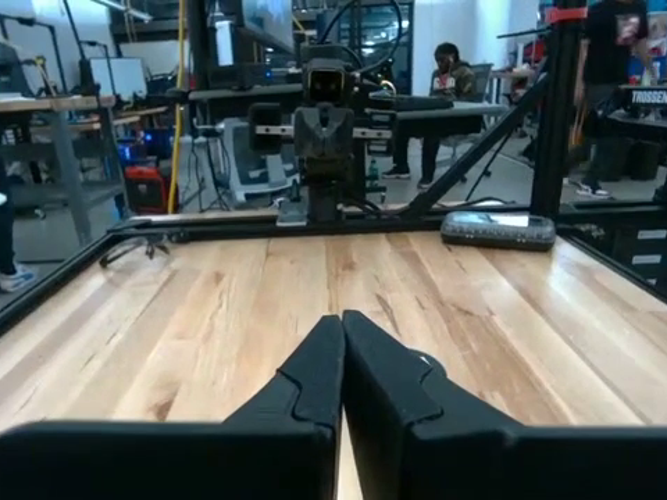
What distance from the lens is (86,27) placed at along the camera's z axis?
3.903 metres

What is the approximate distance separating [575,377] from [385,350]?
0.397 meters

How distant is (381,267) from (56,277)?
0.458m

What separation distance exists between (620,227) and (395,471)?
0.869m

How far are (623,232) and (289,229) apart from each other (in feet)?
1.871

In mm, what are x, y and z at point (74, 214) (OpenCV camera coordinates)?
(-1600, -218, 2670)

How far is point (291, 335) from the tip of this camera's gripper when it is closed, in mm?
382

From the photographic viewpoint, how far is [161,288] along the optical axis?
0.597m

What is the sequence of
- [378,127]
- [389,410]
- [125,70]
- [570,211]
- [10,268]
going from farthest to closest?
[125,70], [10,268], [570,211], [378,127], [389,410]

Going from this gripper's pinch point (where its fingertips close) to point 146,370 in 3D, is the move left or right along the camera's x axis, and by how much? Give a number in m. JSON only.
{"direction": "left", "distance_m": 0.186}

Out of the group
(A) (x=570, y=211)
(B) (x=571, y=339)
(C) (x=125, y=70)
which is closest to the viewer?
(B) (x=571, y=339)

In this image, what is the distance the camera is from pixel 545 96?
2.381 ft

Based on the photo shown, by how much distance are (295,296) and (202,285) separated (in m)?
0.136

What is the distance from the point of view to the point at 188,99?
1096 millimetres

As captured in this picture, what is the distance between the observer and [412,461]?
64mm

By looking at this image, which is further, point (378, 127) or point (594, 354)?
point (378, 127)

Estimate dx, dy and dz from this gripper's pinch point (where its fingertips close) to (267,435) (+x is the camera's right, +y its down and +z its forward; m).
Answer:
(-0.008, -0.006, -0.076)

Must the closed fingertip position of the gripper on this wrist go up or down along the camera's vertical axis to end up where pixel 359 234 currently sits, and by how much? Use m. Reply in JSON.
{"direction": "up", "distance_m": 0.047}

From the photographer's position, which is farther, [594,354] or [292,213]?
[292,213]

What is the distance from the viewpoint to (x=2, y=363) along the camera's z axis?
0.441 m

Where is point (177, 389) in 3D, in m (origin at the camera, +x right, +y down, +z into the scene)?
(-0.143, 0.128, 0.401)

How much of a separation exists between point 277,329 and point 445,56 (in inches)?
148.20

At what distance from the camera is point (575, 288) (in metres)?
0.567

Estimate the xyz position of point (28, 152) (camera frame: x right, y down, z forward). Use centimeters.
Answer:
(-198.2, -63.7, 278.8)

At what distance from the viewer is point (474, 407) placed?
0.207 ft

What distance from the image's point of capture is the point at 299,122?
0.561 meters

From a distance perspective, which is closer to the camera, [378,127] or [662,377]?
[662,377]
